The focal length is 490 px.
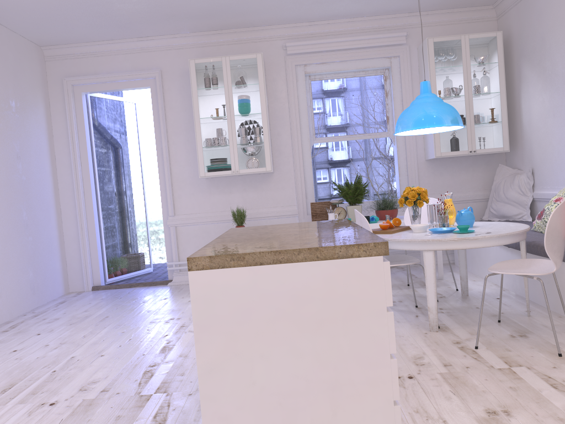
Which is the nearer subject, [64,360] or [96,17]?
[64,360]

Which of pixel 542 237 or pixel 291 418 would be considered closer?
pixel 291 418

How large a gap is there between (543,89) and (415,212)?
2.13 metres

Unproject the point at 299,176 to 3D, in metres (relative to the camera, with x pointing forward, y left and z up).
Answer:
(5.82, -0.20, 0.42)

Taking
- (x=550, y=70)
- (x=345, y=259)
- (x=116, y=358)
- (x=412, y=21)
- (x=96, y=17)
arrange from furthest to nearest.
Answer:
(x=412, y=21), (x=96, y=17), (x=550, y=70), (x=116, y=358), (x=345, y=259)

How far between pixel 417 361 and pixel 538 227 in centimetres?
207

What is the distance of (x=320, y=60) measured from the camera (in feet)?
18.9

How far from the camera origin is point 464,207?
5.80 m

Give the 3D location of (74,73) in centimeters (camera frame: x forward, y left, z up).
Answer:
(582, 248, 164)

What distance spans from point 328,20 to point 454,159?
219 cm

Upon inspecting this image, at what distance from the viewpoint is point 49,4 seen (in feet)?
15.0

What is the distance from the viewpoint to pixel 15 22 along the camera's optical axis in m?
4.94

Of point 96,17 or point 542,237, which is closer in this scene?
point 542,237

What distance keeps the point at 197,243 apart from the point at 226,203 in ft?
1.94

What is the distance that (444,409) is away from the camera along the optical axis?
7.16 feet

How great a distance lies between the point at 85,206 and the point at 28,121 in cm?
116

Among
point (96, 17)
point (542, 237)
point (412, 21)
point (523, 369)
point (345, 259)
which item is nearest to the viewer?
point (345, 259)

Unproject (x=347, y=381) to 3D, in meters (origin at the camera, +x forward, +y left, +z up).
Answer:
(1.60, -0.21, -0.55)

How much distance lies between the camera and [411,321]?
11.7ft

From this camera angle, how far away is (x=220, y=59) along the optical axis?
5382 millimetres

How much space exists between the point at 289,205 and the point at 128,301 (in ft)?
6.92

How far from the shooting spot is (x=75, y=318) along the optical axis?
4554mm

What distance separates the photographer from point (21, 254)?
498 centimetres
